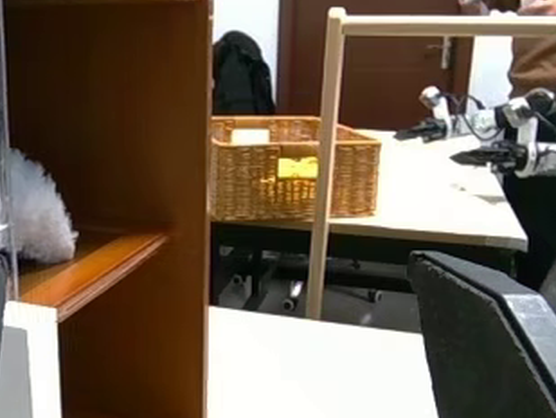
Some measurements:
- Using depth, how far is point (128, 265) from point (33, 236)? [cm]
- about 6.5 cm
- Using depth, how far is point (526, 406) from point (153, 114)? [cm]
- about 45.4 cm
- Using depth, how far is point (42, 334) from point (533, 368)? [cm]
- about 19.9 cm
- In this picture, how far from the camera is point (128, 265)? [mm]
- about 435 mm
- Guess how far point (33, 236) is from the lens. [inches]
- about 15.6 in
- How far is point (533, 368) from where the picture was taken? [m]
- about 0.083 m
